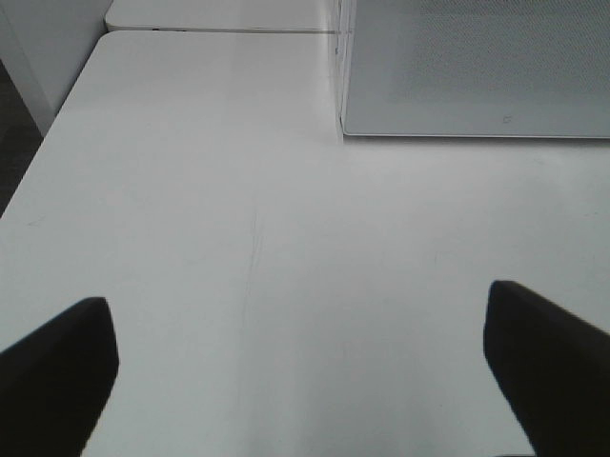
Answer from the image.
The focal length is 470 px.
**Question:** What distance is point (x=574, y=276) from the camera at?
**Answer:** 42.1 cm.

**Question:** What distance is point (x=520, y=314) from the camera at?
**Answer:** 10.4 cm.

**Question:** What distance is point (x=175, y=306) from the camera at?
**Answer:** 40.3 cm.

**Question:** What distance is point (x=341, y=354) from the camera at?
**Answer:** 37.5 cm.

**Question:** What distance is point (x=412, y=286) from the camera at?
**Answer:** 41.5 cm.

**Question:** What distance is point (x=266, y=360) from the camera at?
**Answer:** 37.2 cm.

